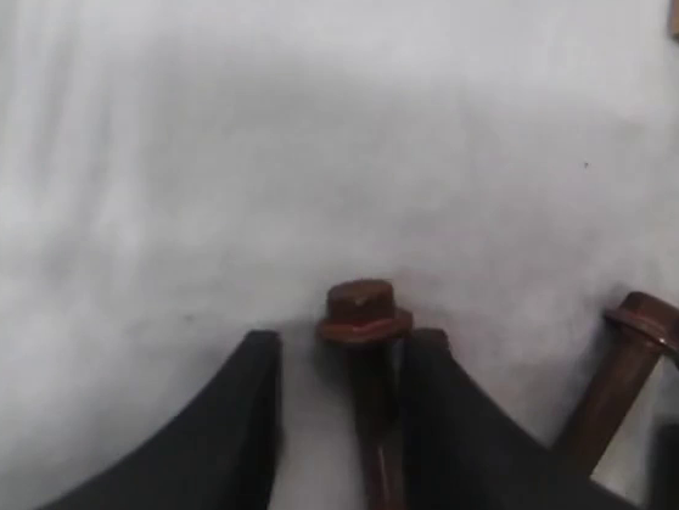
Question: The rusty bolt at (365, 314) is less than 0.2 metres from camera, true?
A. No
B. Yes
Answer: B.

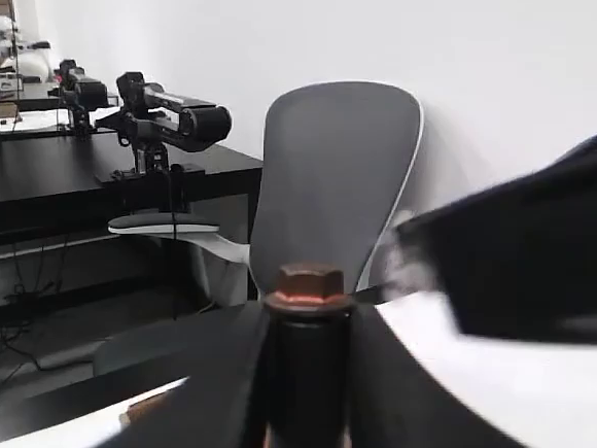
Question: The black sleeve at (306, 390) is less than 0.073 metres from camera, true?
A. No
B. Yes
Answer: A.

